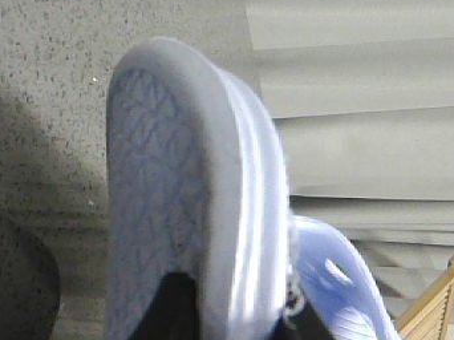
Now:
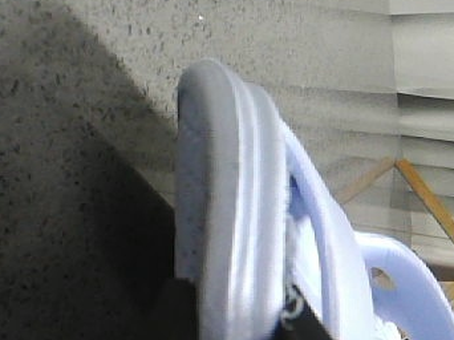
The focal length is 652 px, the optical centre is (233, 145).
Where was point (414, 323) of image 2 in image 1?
hidden
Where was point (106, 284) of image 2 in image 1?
[16, 280]
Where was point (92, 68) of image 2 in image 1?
[8, 97]
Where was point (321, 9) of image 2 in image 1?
hidden
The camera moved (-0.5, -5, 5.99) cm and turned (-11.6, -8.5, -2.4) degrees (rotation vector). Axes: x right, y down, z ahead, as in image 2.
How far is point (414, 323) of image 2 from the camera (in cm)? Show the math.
Same point in image 1: hidden, so can't triangulate
Depth by eye ≈ 24.1 cm
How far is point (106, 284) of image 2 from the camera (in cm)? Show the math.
Same point in image 1: (16, 280)
Lens distortion: small
With the camera's turn undone = (16, 280) rotated by (11.6, 8.5, 2.4) degrees = (120, 137)
Parallax in y = 137 - 284 = -147 px
Pixels from centre = 137 - 145 = -8 px
Depth = (focal length * move down - pixels from centre * move ahead) / parallax = (652 * (-5) - (-8) * 5.99) / (-147) = (-3260 - (-47.92)) / (-147) = -3212.08 / (-147) = 21.9 cm
